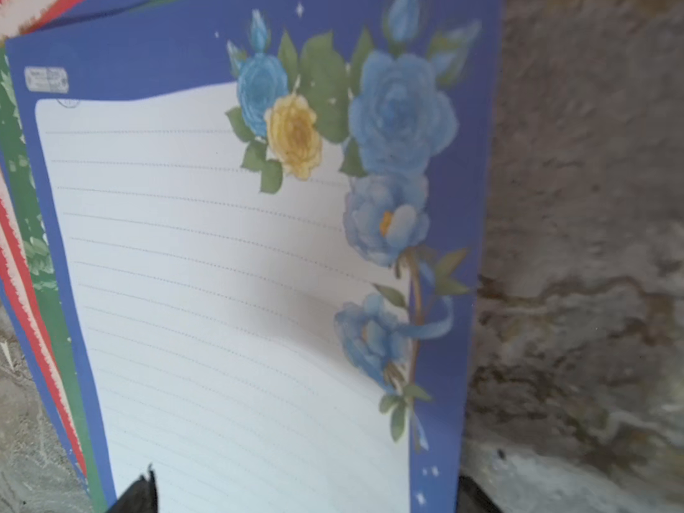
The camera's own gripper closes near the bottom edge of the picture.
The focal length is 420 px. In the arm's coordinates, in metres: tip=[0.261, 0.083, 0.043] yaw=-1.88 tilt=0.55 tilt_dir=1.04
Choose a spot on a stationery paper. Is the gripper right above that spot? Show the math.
Stationery paper: at (222, 286)
Spot straight below the gripper: (367, 415)
Offset right in the picture ≈ -0.050 m
Offset up in the picture ≈ 0.029 m
Picture right, in the arm's axes = (cos(yaw), sin(yaw)) = (cos(-1.88), sin(-1.88)) = (-0.304, -0.953)
Picture up, in the arm's axes = (-sin(yaw), cos(yaw)) = (0.953, -0.304)
Move = offset right × picture right + offset up × picture up = -0.050 × (-0.304, -0.953) + 0.029 × (0.953, -0.304) = (0.043, 0.039) m
New position = tip + move = (0.261, 0.083) + (0.043, 0.039) = (0.304, 0.122) m
Length of the move = √(0.043² + 0.039²) = 0.058 m
Lined up (within 0.02 m)? 0.058 ≥ 0.02, so no
